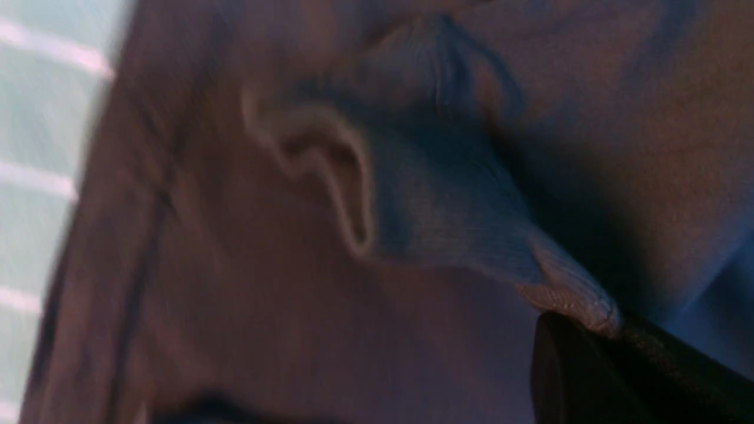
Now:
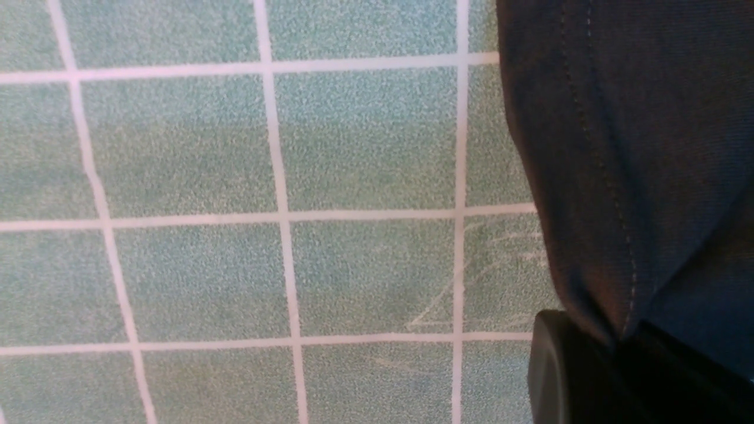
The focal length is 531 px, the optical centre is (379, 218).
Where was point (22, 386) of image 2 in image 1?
out of view
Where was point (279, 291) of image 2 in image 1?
out of view
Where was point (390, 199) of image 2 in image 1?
out of view
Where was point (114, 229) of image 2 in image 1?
out of view
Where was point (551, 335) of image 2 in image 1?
on the gripper
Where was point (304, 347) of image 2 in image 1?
out of view
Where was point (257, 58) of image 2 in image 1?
out of view
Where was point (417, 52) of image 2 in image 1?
out of view
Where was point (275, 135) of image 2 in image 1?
out of view
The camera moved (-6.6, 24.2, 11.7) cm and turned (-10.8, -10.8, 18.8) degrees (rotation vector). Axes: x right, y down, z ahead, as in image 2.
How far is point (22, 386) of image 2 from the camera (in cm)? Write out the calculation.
In image 1: out of view, so can't triangulate
Estimated depth ~ 16.8 cm
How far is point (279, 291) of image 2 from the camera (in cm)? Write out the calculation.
In image 1: out of view, so can't triangulate
Estimated depth ~ 15.6 cm
